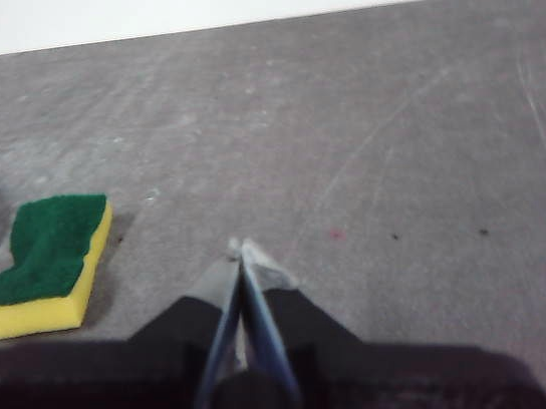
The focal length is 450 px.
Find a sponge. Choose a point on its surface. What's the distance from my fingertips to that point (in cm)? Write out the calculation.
Where the fingertips would meet: at (241, 254), depth: about 13.4 cm
Sponge: at (58, 234), depth: about 30.5 cm
Forward = object depth - fingertip depth = 30.5 - 13.4 = 17.1 cm
Right of the fingertips: about -12.3 cm
Down from the fingertips: about 1.9 cm
Straight-line distance = sqrt(forward^2 + right^2 + down^2) = sqrt(17.1^2 + (-12.3)^2 + 1.9^2) = 21.1 cm
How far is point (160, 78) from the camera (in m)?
0.612
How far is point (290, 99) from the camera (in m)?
0.488
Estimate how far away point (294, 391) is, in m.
0.071
